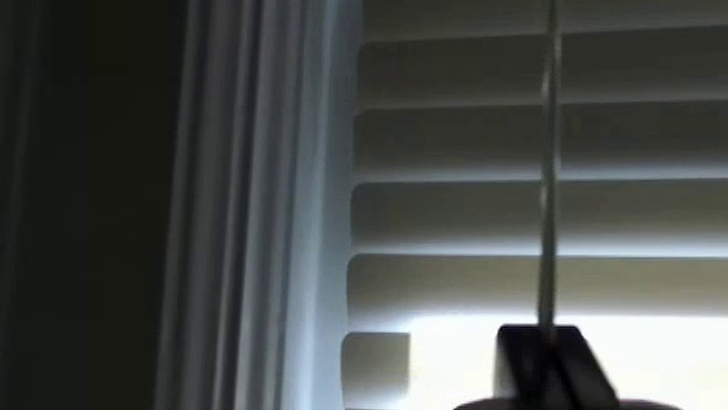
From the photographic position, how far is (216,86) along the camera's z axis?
0.805 ft

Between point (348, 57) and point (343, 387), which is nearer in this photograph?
point (343, 387)

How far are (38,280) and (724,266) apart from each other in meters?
0.177

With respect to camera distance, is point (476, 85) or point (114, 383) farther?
point (476, 85)

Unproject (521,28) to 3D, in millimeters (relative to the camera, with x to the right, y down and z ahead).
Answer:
(45, -50, 261)

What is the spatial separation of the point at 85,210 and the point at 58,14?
5.7 centimetres

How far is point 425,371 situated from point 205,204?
0.072 m

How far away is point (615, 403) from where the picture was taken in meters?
0.132

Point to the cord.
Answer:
(553,87)

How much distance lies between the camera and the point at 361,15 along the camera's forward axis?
0.908ft

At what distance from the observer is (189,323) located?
0.230 meters

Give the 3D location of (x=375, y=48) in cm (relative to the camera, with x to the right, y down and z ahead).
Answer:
(0.3, -4.5, 26.9)

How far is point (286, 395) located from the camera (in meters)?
0.237

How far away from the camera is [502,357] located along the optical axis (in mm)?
155

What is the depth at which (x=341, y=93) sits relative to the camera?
0.263 metres

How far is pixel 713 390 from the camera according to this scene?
0.218m
